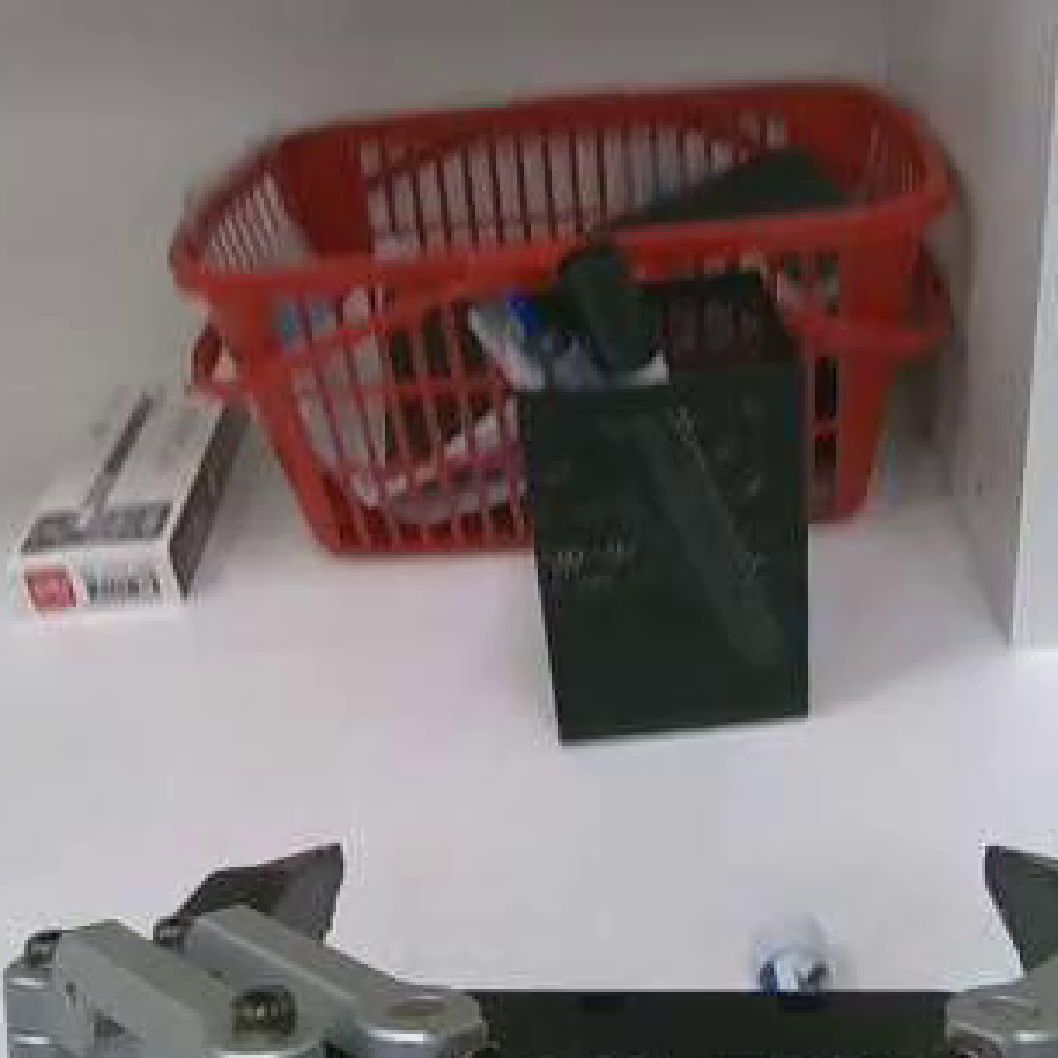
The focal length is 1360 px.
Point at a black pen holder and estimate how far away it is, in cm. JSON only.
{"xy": [660, 483], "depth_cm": 34.0}
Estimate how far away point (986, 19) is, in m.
0.378
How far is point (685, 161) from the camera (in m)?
0.551
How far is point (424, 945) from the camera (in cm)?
32.7
